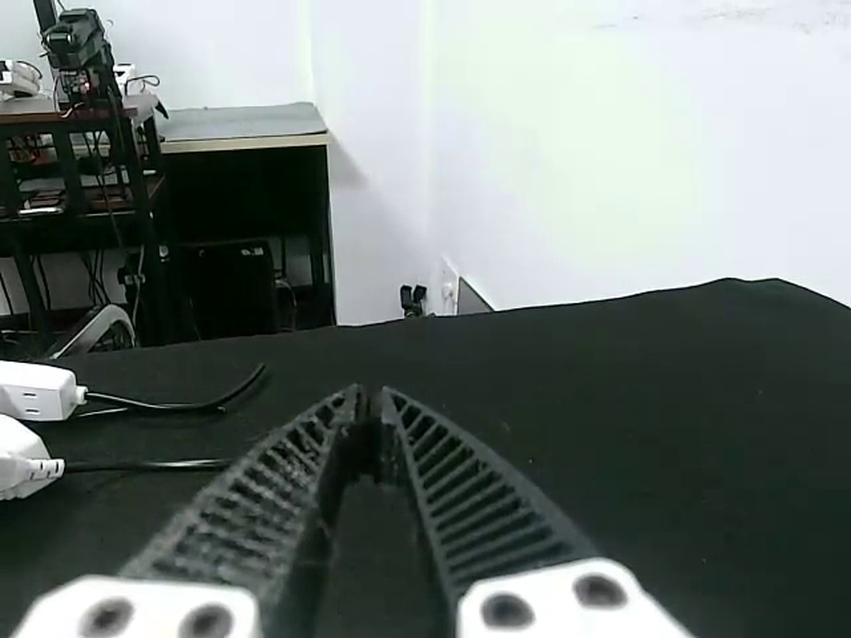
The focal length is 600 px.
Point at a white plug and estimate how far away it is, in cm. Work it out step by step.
Pixel: (36, 392)
Edges: (39, 420), (44, 365)
Apparent span = sqrt((44 - 39)^2 + (420 - 365)^2) = 55 px
True span ≈ 3.1 cm
Depth = focal length * true span / apparent span = 600 * 3.1 / 55 = 33.8 cm
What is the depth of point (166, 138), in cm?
124.4
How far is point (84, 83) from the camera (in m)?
0.973
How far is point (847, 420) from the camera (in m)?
0.355
